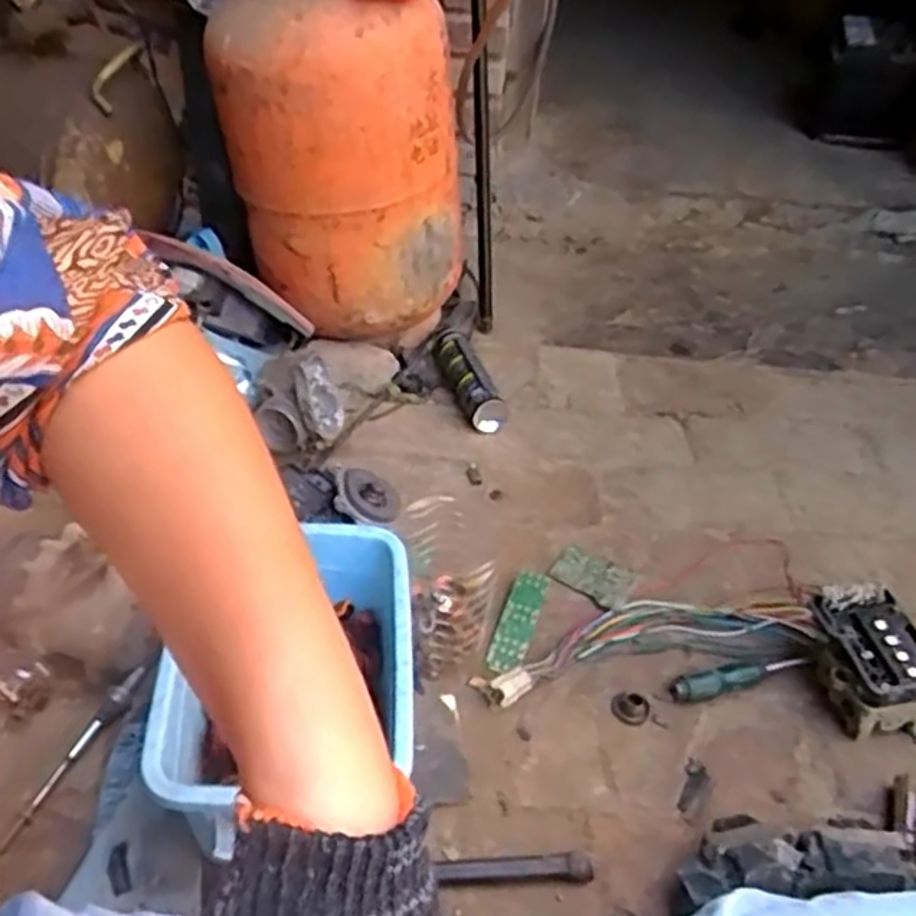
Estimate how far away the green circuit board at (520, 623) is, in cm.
91.1
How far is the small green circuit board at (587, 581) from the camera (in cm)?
96.7
